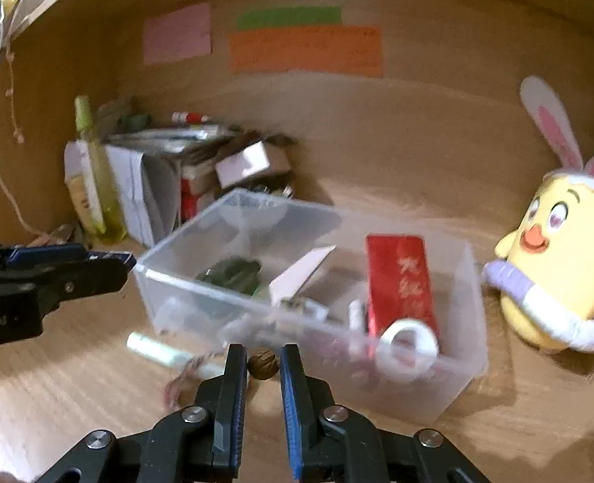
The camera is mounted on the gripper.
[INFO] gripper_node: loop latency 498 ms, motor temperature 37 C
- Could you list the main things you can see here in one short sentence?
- I can see a clear plastic container with a red packet and a white roll in it, a small brown nut, a yellow toy with bunny ears, a bottle, some papers and sticky notes.
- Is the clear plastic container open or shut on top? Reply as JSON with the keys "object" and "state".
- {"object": "clear plastic container", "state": "open"}
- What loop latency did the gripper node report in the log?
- 498 ms
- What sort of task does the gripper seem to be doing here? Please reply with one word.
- Grasping
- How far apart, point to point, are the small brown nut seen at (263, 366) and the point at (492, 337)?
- 10.3 inches
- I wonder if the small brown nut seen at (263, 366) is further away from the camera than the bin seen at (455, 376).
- no
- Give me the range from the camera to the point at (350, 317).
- 10.5 inches
